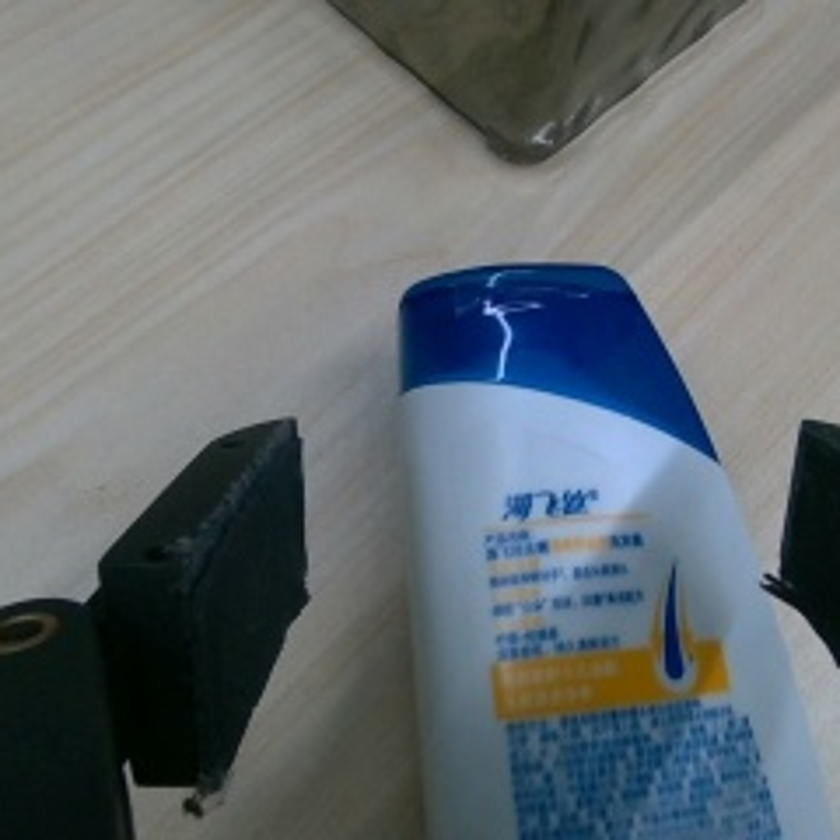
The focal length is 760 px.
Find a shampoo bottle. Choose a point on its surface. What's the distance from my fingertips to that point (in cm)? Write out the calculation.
Where the fingertips would meet: pixel (544, 470), depth ≈ 11.4 cm
Shampoo bottle: pixel (596, 596), depth ≈ 10.8 cm
Forward = object depth - fingertip depth = 10.8 - 11.4 = -0.6 cm
Right of the fingertips ≈ 0.7 cm
Down from the fingertips ≈ 1.8 cm
Distance = sqrt(forward^2 + right^2 + down^2) = sqrt((-0.6)^2 + 0.7^2 + 1.8^2) = 2.0 cm
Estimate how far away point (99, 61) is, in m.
0.18
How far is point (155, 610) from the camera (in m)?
0.07
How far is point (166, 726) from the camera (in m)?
0.07
